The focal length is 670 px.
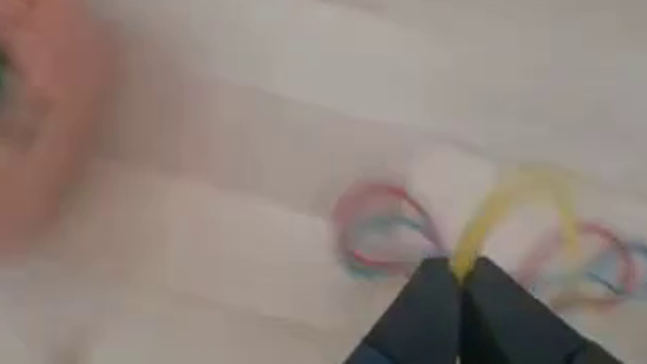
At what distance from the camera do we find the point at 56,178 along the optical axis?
299 mm

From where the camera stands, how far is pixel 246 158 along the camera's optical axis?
29.4cm

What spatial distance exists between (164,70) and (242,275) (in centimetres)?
9.6

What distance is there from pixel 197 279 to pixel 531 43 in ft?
0.59

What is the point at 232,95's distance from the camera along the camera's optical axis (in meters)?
0.30

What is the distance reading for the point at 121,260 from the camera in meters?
0.29

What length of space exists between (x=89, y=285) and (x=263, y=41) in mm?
129

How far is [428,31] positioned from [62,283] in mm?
193

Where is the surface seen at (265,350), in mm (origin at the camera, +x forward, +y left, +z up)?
(285, 24, -72)

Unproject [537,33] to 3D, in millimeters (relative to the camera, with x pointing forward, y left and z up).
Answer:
(290, -96, 66)

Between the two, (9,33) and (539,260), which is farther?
(9,33)

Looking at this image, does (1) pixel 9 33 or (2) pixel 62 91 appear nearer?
(2) pixel 62 91

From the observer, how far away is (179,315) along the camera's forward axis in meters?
0.29

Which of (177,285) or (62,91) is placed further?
(177,285)

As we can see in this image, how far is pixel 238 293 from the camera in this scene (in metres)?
0.29

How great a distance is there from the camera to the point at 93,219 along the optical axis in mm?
296

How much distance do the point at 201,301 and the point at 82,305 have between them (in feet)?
0.17

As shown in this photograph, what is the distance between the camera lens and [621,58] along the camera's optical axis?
28.6 cm

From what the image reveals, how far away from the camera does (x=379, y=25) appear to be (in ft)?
0.97

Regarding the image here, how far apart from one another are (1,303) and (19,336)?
0.02 m

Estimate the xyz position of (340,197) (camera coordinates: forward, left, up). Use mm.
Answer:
(289, -8, -7)
